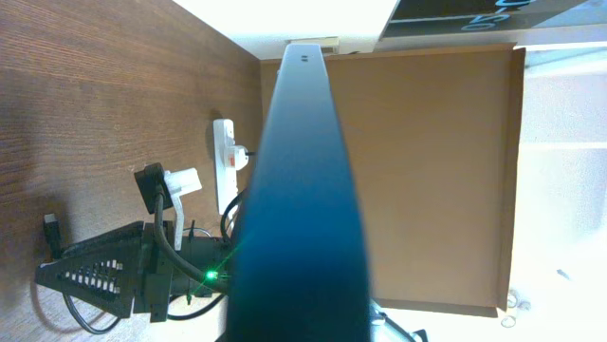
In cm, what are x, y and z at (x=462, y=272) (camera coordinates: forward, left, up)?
(100.6, -52.0, -33.0)

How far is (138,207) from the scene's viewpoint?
407mm

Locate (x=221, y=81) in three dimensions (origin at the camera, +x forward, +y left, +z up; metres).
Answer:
(0.687, 0.185, 0.201)

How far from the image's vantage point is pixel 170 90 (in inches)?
19.05

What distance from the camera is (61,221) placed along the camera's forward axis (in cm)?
29.5

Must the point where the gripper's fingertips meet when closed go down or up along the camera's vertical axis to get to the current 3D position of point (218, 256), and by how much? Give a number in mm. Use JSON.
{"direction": "down", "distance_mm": 50}

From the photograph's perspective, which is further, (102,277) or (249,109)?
(249,109)

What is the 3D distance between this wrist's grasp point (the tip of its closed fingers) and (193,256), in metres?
0.229

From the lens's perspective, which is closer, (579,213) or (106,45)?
(106,45)

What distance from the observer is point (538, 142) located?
6.801 feet

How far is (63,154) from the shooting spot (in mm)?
298

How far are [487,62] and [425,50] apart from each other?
0.185 meters

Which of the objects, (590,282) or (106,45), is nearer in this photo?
(106,45)

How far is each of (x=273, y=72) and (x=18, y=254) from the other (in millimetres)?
869

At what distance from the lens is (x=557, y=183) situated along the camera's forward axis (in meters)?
2.311

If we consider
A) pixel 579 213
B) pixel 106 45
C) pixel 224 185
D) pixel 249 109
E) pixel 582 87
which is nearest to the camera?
pixel 106 45

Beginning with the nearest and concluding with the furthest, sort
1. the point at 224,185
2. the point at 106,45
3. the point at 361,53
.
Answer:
the point at 106,45 → the point at 224,185 → the point at 361,53

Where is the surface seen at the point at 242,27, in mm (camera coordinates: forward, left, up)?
(657, 133, 309)

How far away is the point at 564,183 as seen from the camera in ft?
7.555

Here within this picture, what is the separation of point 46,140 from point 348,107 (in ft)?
2.703

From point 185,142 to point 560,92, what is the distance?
94.68 inches

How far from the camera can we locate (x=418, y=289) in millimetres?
1039

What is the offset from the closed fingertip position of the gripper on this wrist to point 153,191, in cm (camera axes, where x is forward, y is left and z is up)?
(17.8, 13.4, 1.6)

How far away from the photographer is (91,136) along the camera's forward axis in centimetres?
33.1

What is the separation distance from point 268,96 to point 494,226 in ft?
2.749

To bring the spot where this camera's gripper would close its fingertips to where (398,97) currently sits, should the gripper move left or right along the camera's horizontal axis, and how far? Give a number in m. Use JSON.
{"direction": "right", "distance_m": 0.297}
